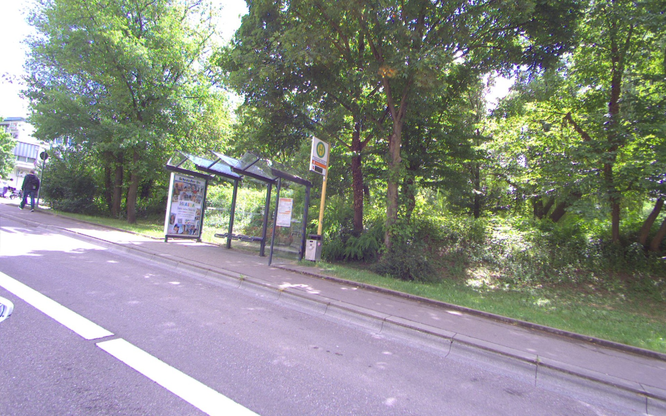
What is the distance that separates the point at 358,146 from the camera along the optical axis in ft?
44.1

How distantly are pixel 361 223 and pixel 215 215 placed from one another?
9157 mm

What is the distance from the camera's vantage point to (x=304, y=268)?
349 inches

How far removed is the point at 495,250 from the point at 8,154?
56231 mm

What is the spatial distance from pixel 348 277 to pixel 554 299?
5.51 metres

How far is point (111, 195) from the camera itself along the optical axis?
66.4 feet

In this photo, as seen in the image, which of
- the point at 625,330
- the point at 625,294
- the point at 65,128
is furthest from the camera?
the point at 65,128

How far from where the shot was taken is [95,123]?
46.5ft

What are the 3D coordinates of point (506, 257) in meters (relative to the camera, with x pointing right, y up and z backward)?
(5.86, -1.32, -11.63)

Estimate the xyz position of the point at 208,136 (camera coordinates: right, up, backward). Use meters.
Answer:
(-7.97, 4.95, -21.76)

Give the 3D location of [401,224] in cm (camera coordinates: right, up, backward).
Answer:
(194, -21, -987)

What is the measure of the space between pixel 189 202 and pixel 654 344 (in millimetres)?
12168

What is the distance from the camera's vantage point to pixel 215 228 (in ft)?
56.5

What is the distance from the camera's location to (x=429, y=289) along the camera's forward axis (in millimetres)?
7980

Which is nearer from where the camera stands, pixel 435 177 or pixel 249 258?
pixel 249 258

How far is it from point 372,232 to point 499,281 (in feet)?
14.6

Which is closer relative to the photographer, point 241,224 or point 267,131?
point 267,131

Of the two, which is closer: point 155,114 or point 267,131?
point 267,131

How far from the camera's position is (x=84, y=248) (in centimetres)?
876

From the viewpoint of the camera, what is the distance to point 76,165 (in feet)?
60.5

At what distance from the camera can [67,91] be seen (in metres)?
14.8

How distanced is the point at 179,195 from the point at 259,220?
19.6 ft

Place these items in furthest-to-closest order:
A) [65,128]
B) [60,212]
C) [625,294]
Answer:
1. [60,212]
2. [65,128]
3. [625,294]
